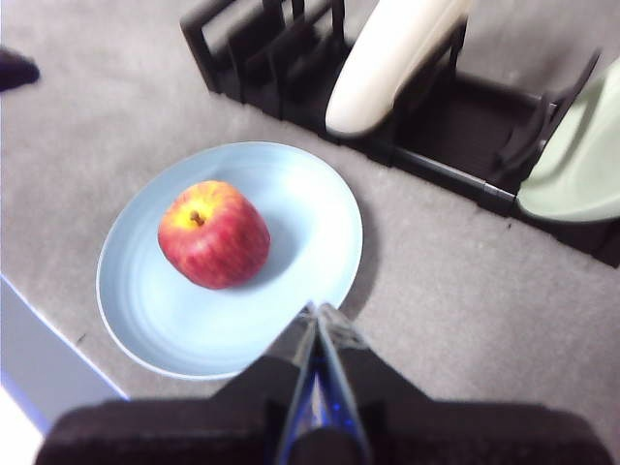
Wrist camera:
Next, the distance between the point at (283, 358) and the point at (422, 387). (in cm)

Roughly 21 centimeters.

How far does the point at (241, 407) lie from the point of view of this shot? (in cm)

Close to 6 centimeters.

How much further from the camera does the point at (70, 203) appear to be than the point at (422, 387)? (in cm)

It's 13 centimeters deeper.

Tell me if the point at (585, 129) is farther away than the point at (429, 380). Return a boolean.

True

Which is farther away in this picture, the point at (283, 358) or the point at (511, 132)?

Probably the point at (511, 132).

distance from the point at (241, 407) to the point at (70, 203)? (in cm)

approx 41 centimeters

